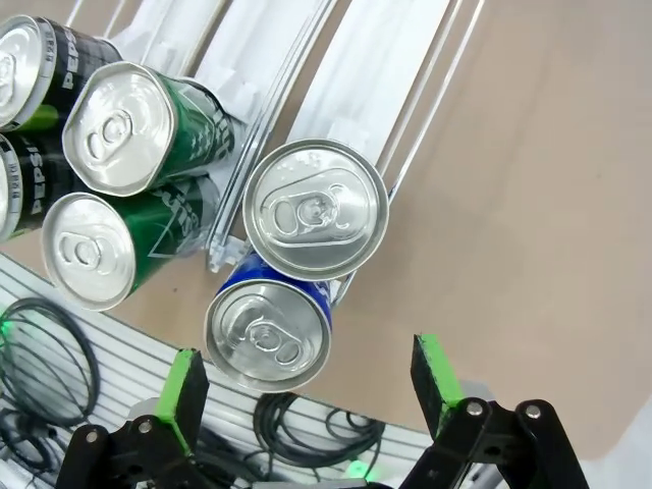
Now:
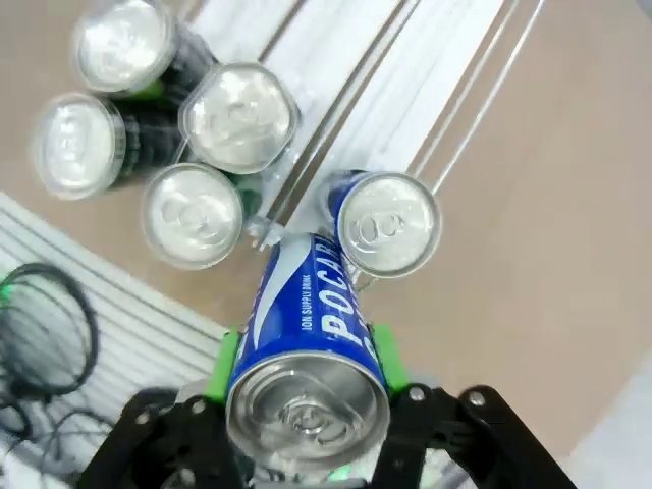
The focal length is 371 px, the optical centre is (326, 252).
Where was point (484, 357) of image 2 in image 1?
[498, 364]
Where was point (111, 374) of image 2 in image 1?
[115, 403]
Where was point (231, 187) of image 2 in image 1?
[117, 213]
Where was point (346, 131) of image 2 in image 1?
[300, 125]
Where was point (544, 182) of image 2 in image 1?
[548, 156]
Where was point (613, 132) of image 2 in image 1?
[621, 90]
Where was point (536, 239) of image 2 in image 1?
[545, 225]
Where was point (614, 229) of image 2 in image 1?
[636, 203]
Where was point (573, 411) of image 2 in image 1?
[605, 409]
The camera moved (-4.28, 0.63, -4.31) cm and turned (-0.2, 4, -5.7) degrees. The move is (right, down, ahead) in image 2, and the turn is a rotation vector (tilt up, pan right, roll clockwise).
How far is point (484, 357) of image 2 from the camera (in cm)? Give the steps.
In image 1: (498, 364)
Lens distortion: too large to triangulate
Estimated depth ≈ 36.9 cm
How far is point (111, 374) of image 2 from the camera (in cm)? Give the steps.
In image 1: (115, 403)
Lens distortion: too large to triangulate
Estimated depth ≈ 50.8 cm
